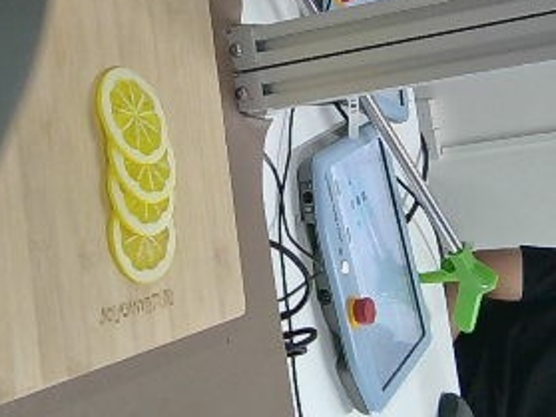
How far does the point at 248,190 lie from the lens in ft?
2.220

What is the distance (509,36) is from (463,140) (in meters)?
2.048

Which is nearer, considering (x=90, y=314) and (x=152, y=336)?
(x=90, y=314)

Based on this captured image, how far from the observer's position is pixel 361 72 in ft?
2.065

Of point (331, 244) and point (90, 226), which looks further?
point (331, 244)

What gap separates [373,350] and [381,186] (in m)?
0.202

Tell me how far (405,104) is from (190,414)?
71.0 centimetres

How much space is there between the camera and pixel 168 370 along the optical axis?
582mm

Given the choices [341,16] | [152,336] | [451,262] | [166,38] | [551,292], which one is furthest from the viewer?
[551,292]

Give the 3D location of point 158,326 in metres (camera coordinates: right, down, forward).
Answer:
(-0.070, 0.068, 0.547)

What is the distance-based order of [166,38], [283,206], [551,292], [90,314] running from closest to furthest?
[90,314], [166,38], [283,206], [551,292]

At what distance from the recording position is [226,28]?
2.194 feet

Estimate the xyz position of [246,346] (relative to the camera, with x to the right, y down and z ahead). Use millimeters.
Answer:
(-23, 97, 664)

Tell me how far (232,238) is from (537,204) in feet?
6.668

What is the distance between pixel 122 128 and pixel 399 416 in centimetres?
74.9

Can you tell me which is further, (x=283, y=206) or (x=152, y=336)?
(x=283, y=206)

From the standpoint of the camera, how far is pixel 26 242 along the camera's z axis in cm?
45.8

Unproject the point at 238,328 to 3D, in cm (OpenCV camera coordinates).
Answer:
(-2.8, 8.4, 65.8)

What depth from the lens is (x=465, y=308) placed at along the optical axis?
4.055 feet

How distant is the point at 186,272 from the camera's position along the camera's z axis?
57.6 centimetres

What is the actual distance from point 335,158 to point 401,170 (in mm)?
204

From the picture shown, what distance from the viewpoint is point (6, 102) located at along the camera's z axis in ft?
0.247

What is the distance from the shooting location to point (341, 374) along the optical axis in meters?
1.022
